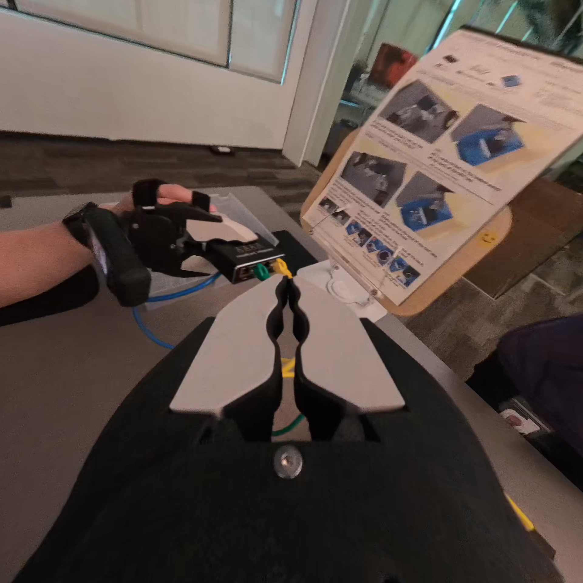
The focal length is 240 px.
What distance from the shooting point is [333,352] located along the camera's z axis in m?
0.08

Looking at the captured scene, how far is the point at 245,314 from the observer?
0.10 meters

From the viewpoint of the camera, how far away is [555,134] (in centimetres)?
32.9

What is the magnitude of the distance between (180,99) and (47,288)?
2.88 metres

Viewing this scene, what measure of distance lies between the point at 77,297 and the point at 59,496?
0.940ft

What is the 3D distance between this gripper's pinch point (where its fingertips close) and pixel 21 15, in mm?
2913

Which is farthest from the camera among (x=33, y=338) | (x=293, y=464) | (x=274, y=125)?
(x=274, y=125)

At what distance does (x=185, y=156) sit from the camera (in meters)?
2.58

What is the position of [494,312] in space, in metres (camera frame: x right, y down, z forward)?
(1.813, 0.186, 2.188)

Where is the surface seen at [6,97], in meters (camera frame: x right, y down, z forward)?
(-2.073, -1.409, 1.781)

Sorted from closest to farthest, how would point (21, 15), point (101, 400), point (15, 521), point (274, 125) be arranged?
point (15, 521)
point (101, 400)
point (21, 15)
point (274, 125)

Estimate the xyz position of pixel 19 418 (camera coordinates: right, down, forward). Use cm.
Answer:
(-33.9, 15.8, 30.5)

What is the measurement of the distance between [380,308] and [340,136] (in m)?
3.63

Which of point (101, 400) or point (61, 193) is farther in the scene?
point (61, 193)

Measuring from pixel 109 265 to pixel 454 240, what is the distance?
459mm

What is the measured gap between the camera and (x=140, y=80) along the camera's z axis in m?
2.15

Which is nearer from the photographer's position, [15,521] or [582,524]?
[15,521]

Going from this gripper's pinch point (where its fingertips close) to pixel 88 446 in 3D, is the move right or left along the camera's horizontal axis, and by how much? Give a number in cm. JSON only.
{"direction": "left", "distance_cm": 25.2}

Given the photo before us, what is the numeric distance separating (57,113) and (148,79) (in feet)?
2.58

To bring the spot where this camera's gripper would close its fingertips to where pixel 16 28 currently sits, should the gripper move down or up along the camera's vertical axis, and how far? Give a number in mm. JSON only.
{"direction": "up", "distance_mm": 1736}

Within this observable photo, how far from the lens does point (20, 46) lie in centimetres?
167.4

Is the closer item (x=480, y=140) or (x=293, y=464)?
(x=293, y=464)

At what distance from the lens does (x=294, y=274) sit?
0.64m

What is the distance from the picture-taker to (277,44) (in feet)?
8.71

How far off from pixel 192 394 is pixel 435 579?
60mm

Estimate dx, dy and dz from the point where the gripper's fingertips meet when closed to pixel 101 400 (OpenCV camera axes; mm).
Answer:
(-264, 158, 196)

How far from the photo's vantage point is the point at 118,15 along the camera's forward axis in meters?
1.88
